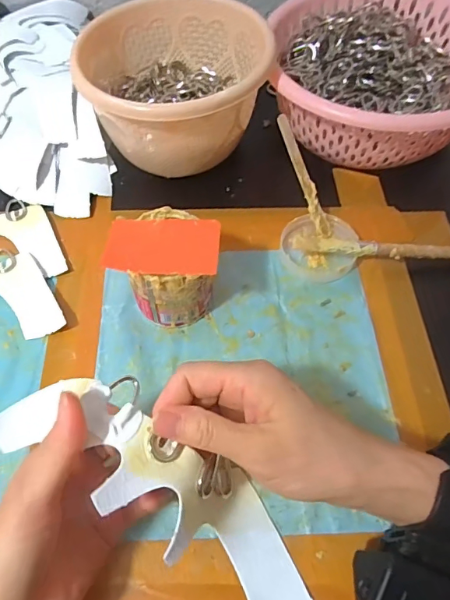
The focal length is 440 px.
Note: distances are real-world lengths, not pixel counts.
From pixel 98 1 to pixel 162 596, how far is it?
590mm

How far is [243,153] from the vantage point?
0.502m

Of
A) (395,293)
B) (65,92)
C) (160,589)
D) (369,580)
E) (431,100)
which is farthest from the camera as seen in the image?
(431,100)

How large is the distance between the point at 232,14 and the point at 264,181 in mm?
155

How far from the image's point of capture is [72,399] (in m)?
0.211

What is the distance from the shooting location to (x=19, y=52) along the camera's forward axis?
45.2 cm

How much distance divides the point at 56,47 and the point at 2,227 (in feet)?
0.652

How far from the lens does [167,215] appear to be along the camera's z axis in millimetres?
337

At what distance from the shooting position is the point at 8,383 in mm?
333

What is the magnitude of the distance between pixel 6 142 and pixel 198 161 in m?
0.196

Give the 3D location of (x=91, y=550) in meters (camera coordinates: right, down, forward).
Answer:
(-0.077, 0.144, 0.241)

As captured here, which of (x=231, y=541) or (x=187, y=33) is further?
(x=187, y=33)

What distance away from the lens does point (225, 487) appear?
28.3 cm

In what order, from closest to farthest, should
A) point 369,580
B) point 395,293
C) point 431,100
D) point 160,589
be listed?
1. point 369,580
2. point 160,589
3. point 395,293
4. point 431,100

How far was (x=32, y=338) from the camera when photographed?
35.0cm

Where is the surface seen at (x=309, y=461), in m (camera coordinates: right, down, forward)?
(0.043, 0.084, 0.228)

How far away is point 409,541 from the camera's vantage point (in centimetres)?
24.2

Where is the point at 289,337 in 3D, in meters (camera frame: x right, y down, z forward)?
(0.051, 0.031, 0.359)

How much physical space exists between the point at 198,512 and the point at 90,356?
0.523 feet

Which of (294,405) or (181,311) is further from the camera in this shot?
(181,311)

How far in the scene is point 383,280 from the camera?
1.278ft

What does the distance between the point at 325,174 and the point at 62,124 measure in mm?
263

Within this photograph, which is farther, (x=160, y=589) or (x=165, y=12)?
(x=165, y=12)
